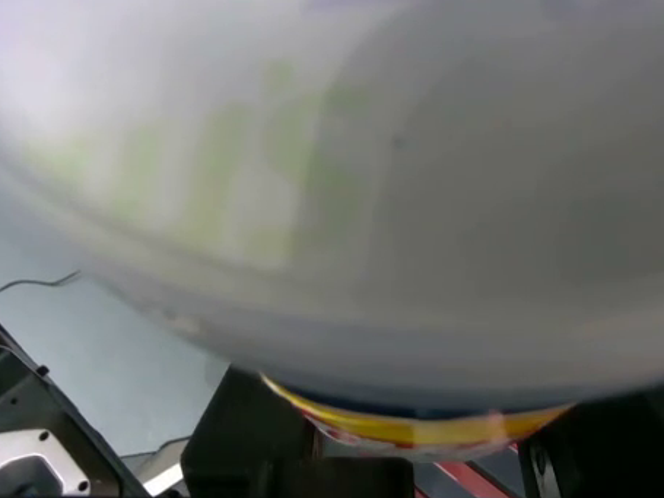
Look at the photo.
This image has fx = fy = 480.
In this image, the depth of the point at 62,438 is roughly 0.43 m.
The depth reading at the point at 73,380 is 1.39 m.
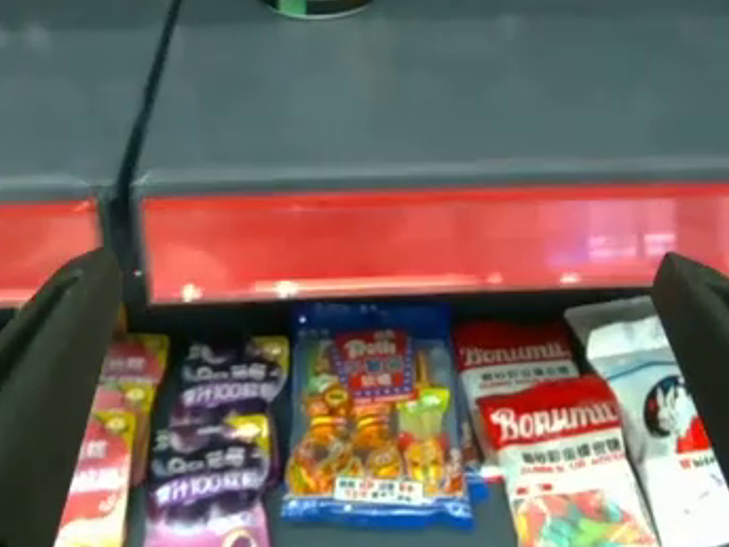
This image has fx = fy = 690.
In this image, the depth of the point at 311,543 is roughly 0.56 m.
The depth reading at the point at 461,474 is 0.59 m.
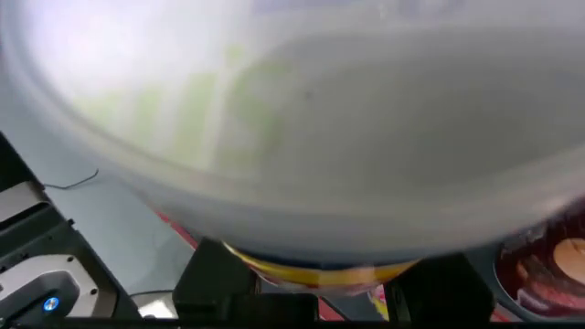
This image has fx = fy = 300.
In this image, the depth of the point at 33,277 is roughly 0.37 m.
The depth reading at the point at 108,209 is 1.31 m.
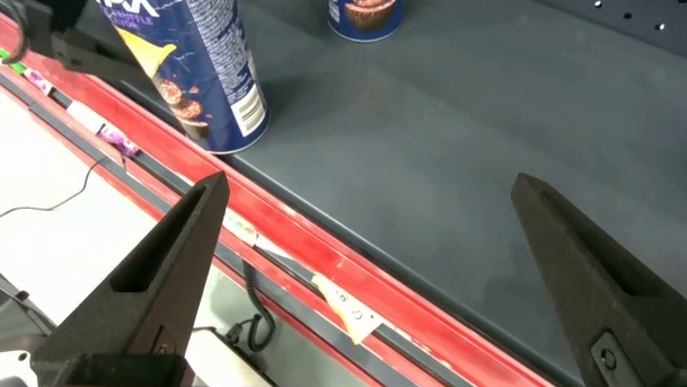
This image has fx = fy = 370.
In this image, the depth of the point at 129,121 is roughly 0.31 m.
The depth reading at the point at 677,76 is 0.30 m.
